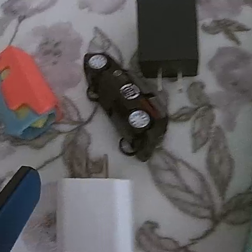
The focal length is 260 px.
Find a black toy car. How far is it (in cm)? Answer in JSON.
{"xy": [125, 102], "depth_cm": 13.9}
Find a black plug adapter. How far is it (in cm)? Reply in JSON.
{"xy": [167, 36], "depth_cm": 16.1}
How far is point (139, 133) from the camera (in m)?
0.133
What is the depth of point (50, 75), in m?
0.191
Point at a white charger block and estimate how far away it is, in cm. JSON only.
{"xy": [96, 217], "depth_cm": 11.9}
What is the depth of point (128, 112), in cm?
13.7
